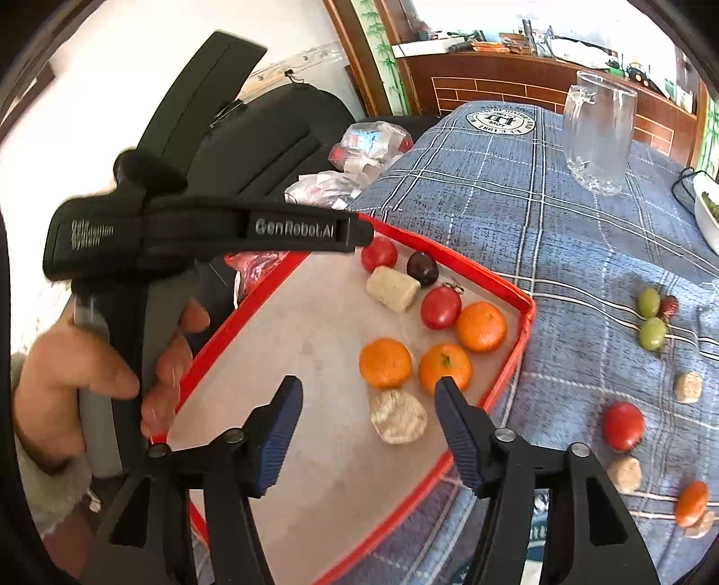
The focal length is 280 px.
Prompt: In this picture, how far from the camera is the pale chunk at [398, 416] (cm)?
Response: 15.6 centimeters

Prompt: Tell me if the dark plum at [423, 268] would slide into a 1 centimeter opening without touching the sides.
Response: no

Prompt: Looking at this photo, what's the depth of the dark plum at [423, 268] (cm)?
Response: 21.0 centimeters

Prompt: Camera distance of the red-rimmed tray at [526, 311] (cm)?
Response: 17.6 centimeters

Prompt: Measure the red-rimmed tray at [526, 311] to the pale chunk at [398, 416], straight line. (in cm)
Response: 11.6 centimeters

